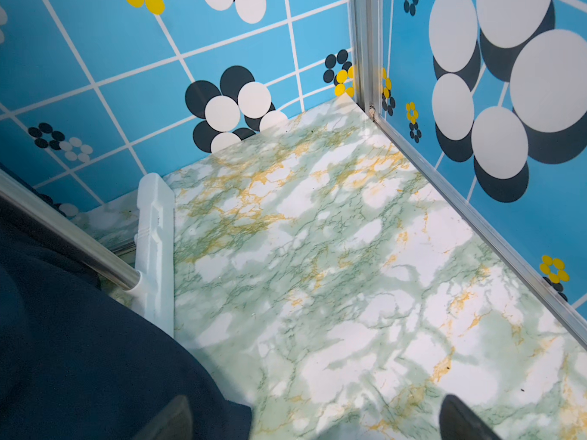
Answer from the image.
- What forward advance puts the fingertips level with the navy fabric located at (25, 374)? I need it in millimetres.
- About 60 mm
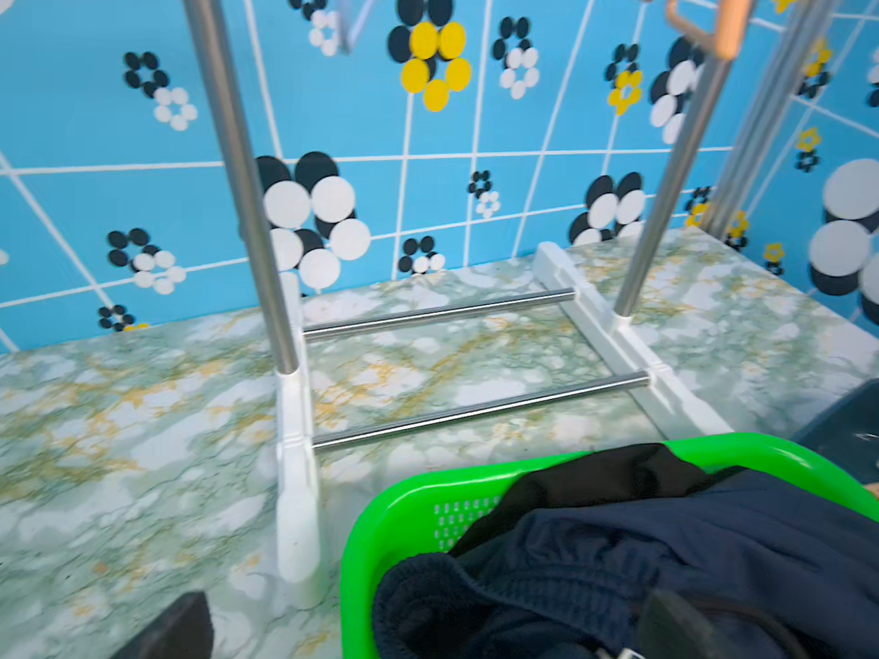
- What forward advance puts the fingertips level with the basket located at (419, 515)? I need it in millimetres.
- About 178 mm
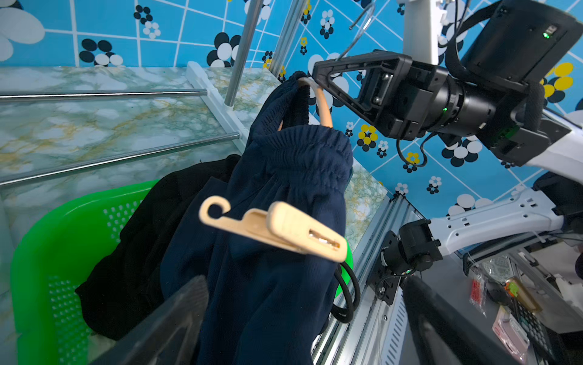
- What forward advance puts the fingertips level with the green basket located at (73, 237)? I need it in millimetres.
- About 117 mm
